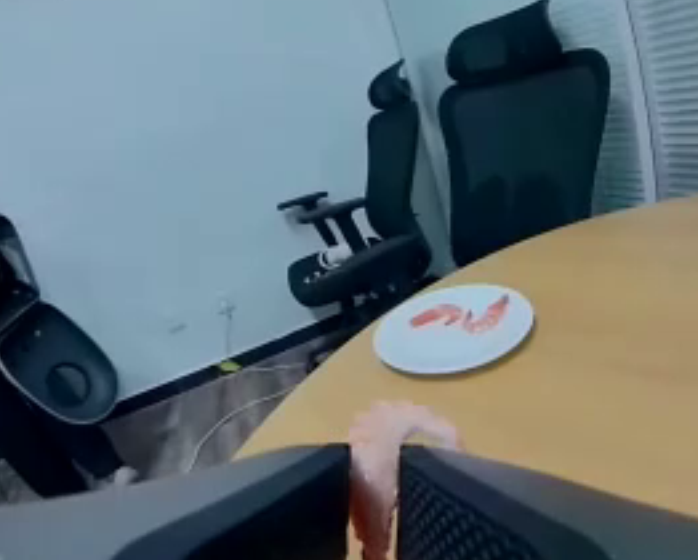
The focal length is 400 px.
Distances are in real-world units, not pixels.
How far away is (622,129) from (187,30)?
164.7 cm

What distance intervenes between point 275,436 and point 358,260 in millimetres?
770

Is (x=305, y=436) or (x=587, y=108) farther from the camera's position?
(x=587, y=108)

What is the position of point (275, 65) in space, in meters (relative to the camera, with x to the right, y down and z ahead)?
(-0.324, -0.915, 1.580)

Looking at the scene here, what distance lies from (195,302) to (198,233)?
0.324 metres

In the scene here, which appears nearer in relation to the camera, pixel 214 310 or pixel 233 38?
pixel 233 38

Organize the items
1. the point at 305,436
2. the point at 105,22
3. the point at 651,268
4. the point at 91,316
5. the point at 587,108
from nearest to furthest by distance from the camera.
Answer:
the point at 305,436, the point at 651,268, the point at 587,108, the point at 105,22, the point at 91,316

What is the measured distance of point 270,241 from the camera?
1.811 metres

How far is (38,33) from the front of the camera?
4.280 ft

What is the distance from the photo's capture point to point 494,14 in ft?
3.059

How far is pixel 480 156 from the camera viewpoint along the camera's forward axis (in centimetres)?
99.5

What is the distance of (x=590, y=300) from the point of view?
34.0 cm

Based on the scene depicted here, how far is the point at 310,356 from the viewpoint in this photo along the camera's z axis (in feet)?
5.698

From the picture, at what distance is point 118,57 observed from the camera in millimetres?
1429

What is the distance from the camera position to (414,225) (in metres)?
1.469

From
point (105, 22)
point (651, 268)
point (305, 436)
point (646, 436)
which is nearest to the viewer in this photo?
point (646, 436)

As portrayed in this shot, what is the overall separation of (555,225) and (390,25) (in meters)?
1.161

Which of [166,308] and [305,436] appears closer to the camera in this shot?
[305,436]

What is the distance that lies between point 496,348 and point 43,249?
1936 mm

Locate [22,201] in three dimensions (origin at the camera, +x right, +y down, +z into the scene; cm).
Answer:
(-142.9, -31.7, 148.3)

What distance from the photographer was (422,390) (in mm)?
308

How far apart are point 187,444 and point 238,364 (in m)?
0.505

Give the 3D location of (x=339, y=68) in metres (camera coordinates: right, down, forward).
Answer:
(-0.049, -0.929, 1.629)
